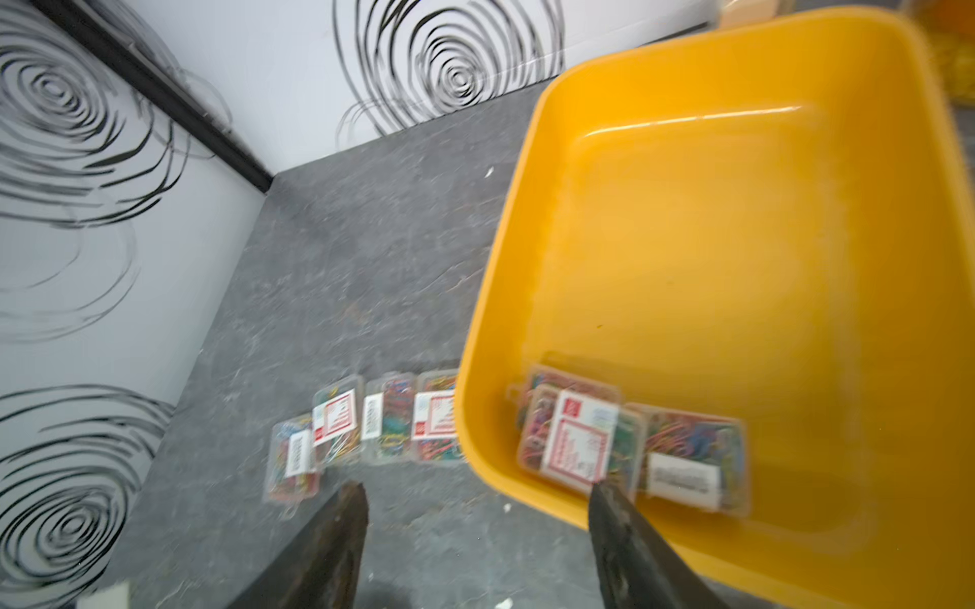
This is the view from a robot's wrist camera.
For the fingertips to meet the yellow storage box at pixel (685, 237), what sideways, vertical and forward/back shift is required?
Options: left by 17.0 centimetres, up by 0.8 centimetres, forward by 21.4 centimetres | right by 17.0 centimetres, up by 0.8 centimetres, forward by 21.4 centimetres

right by 17.0 centimetres, up by 0.8 centimetres, forward by 21.4 centimetres

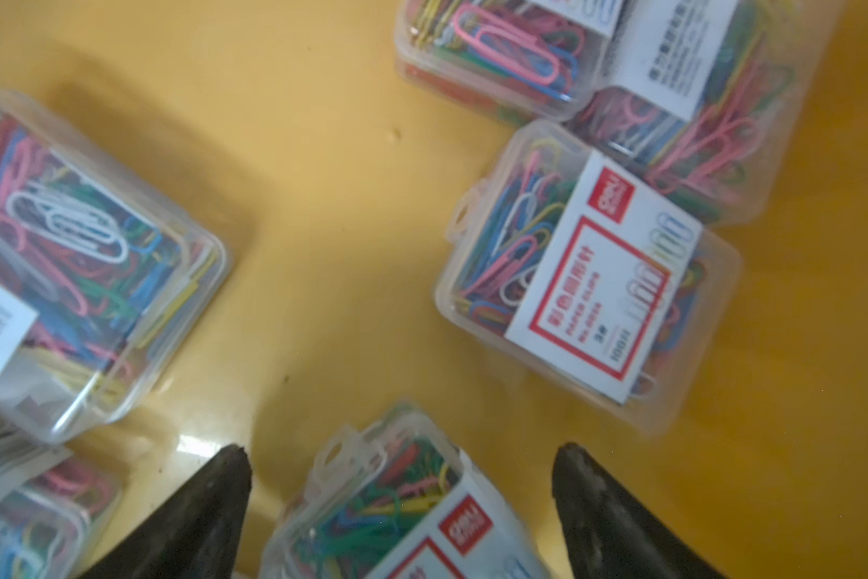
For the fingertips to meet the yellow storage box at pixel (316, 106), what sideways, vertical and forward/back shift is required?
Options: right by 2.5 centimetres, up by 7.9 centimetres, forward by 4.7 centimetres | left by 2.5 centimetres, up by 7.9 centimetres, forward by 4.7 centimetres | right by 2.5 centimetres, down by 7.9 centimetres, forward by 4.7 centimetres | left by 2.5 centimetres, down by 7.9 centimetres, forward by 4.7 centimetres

left by 2.5 centimetres, up by 7.9 centimetres, forward by 4.7 centimetres

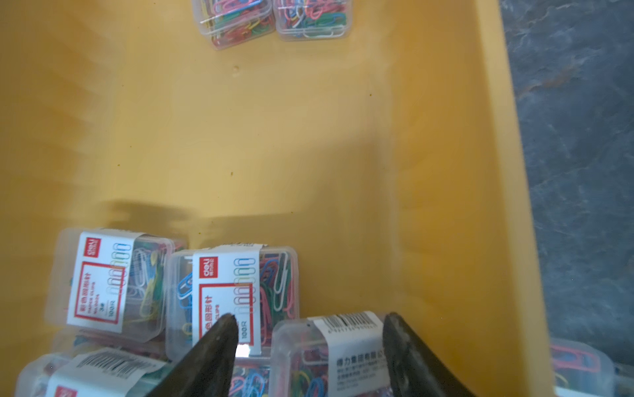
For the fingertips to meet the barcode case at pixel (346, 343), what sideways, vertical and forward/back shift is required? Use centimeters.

Right by 1.4 centimetres, down by 0.1 centimetres, back by 0.7 centimetres

